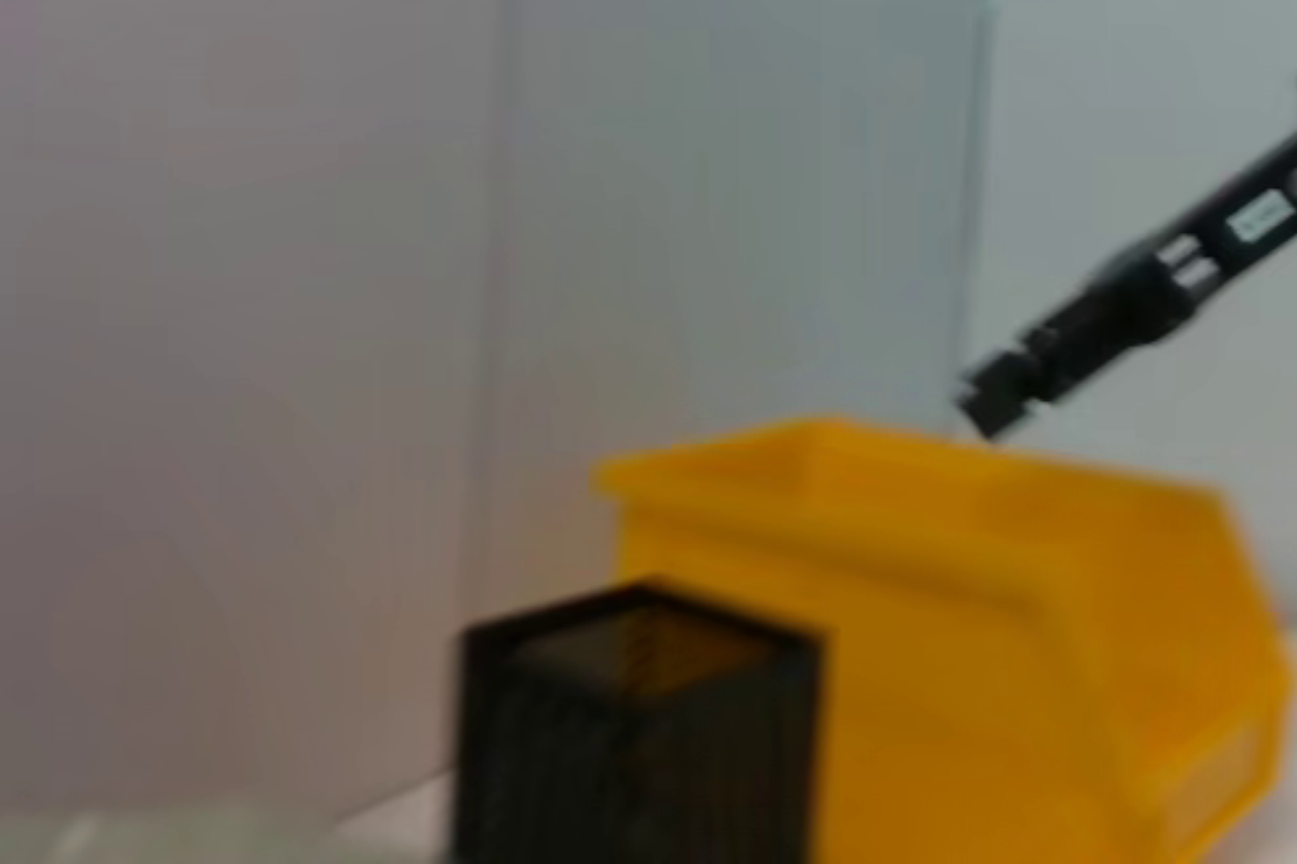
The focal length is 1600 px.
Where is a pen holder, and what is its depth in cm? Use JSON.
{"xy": [634, 736], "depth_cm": 38.5}
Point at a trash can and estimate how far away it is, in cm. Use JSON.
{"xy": [999, 631], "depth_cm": 48.6}
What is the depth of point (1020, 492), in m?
0.626
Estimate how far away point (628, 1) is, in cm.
65.2
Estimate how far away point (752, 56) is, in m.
0.734
